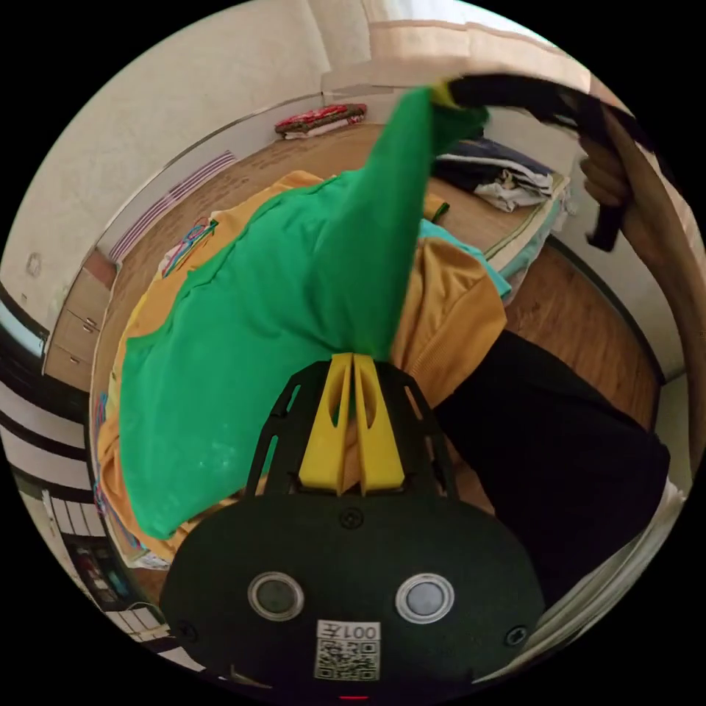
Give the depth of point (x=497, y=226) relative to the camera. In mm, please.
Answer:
Point (x=497, y=226) sits 322 mm from the camera.
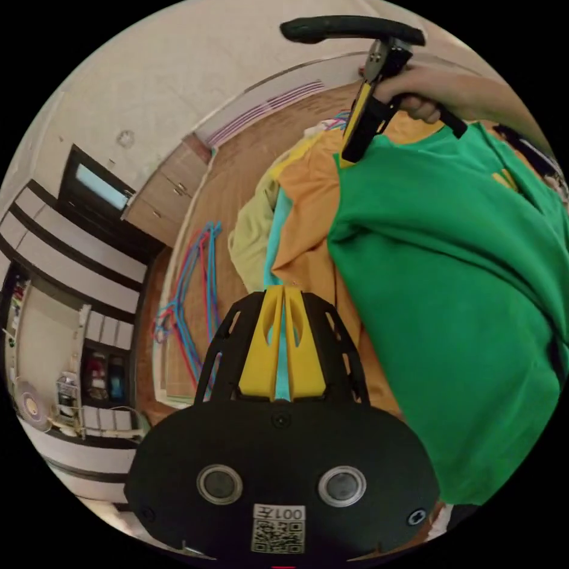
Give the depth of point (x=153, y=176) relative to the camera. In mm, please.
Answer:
Point (x=153, y=176) sits 1037 mm from the camera.
